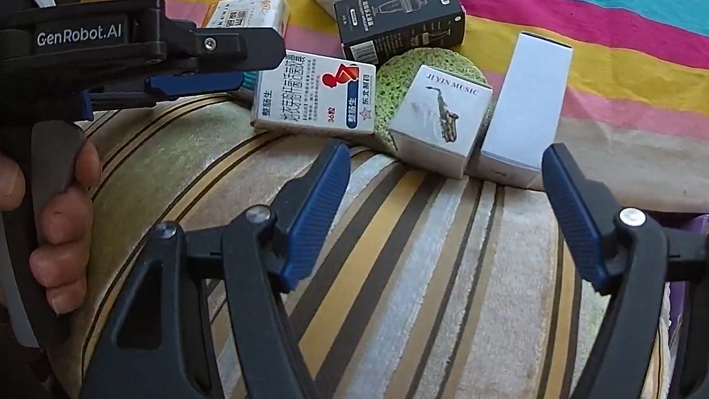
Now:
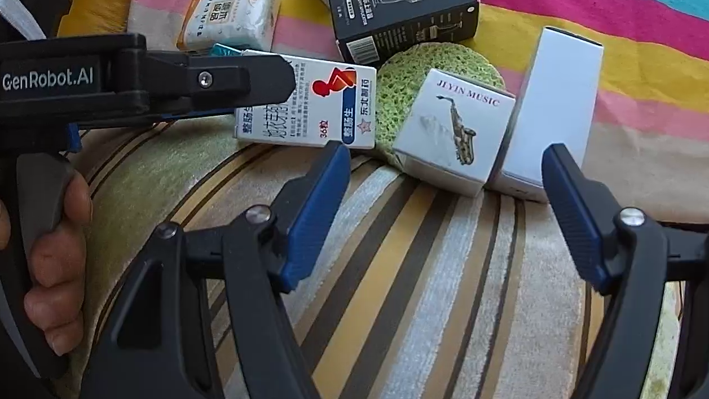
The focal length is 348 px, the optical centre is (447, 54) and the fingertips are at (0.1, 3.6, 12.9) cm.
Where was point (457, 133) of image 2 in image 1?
[443, 116]
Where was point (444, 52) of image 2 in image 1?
[435, 55]
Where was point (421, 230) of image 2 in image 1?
[411, 203]
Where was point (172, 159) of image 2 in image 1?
[190, 142]
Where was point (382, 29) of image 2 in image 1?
[381, 34]
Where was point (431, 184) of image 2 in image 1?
[422, 166]
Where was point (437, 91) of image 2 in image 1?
[427, 82]
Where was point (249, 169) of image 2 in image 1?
[261, 151]
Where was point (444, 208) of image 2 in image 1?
[432, 187]
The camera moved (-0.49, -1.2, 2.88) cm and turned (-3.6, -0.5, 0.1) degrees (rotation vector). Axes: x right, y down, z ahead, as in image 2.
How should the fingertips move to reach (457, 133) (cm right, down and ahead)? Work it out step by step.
In image 1: (443, 116)
Lens distortion: small
Without the rotation = (443, 116) rotated by (3.6, 0.5, -0.1) degrees = (446, 94)
Shift in y = 94 - 133 = -39 px
Pixels from centre = 94 - 54 = 40 px
Depth = (focal length * move down - pixels from centre * move ahead) / shift = (348 * (-1.2) - 40 * 2.88) / (-39) = (-417.6 - 115.2) / (-39) = -532.8 / (-39) = 13.7 cm
Right of the camera = (x - centre x) * depth / focal length = (457 - 447) * 13.7 / 348 = 0.4 cm
Down from the camera = (y - centre y) * depth / focal length = (133 - 54) * 13.7 / 348 = 3.1 cm
Offset = (right, down, depth) - fingertips = (0.4, 3.1, 13.7) - (0.1, 3.6, 12.9) = (0.3, -0.5, 0.8) cm
Between the fingers? maybe
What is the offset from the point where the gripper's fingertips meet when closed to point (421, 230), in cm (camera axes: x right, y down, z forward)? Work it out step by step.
In image 1: (411, 203)
Lens distortion: too large to triangulate
Depth ≈ 13.1 cm
Right of the camera ≈ -1.1 cm
Down from the camera ≈ 7.3 cm
Offset = (right, down, depth) - fingertips = (-1.1, 7.3, 13.1) - (0.1, 3.6, 12.9) = (-1.2, 3.7, 0.2) cm
Between the fingers? no
